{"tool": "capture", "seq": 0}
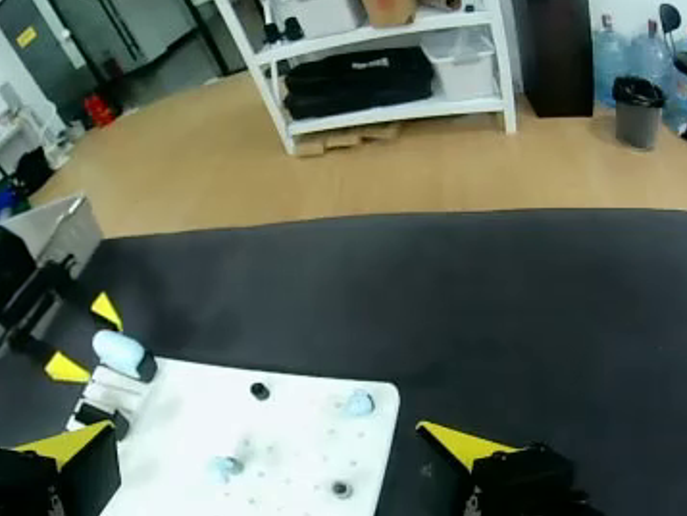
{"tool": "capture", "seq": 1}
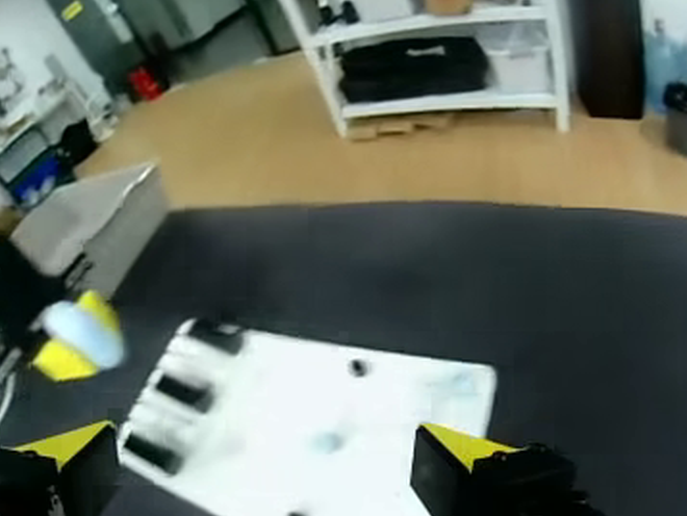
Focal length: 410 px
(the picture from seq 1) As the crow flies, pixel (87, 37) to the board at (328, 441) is 5.23 m.
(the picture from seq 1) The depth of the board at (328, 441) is 0.26 m.
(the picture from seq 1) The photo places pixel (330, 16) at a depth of 1.67 m.
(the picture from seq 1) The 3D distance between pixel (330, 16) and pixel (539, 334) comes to 1.83 m.
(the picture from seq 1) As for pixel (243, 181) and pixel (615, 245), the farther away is pixel (243, 181).
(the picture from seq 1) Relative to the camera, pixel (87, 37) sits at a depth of 3.60 m.
